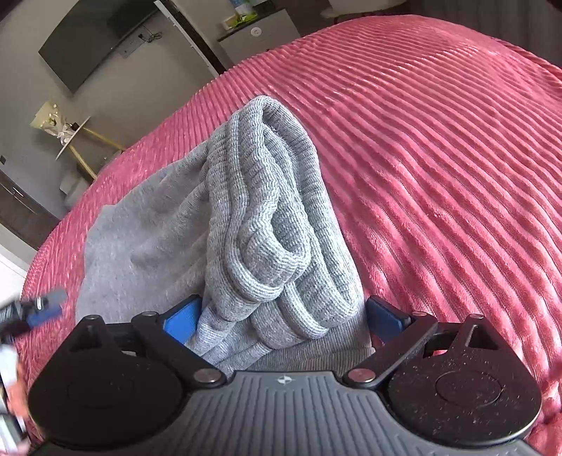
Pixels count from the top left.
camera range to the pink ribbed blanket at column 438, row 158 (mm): 177
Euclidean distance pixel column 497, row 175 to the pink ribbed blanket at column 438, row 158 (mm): 51
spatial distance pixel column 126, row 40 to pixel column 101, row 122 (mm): 742
